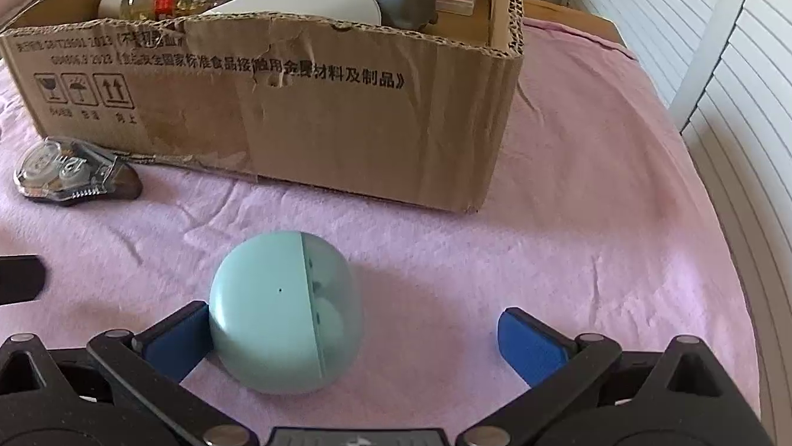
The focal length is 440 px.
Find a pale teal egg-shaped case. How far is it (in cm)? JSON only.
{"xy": [284, 313], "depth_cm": 11.6}
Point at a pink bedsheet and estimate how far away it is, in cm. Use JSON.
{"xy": [579, 227], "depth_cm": 18.2}
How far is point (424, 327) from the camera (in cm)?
15.2
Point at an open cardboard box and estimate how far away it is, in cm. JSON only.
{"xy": [313, 114], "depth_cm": 15.6}
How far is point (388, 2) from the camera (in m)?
0.239
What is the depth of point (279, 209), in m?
0.186
